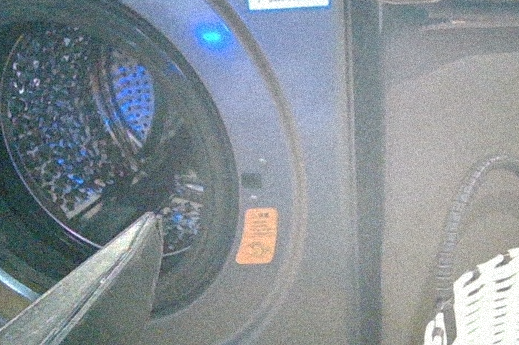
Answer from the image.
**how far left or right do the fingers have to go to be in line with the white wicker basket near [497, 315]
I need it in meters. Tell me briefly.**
Close to 0.140 metres to the right.

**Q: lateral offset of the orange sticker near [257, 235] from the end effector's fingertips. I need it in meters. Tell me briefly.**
Roughly 0.045 metres to the left.

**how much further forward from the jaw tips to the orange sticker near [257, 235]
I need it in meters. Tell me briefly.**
Something like 0.222 metres.

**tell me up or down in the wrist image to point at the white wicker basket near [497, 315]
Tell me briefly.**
Camera frame says down.

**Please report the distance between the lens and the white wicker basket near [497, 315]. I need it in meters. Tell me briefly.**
Roughly 0.326 metres.

